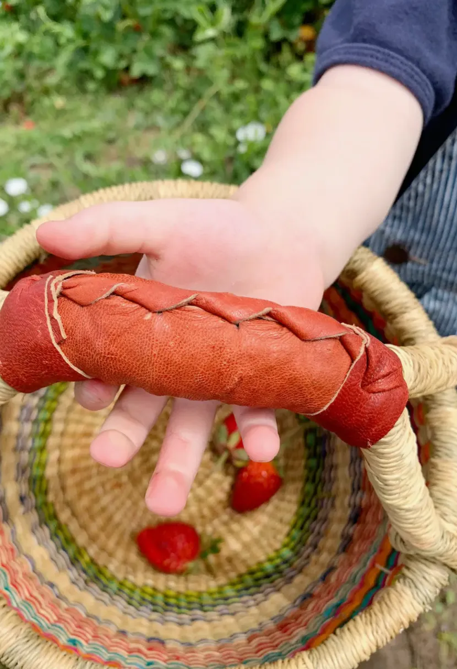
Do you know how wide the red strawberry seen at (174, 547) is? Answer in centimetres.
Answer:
Maybe 2.5 centimetres.
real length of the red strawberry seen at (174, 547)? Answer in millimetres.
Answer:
Looks like 40 millimetres.
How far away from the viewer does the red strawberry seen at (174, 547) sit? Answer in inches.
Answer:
The depth is 15.4 inches.
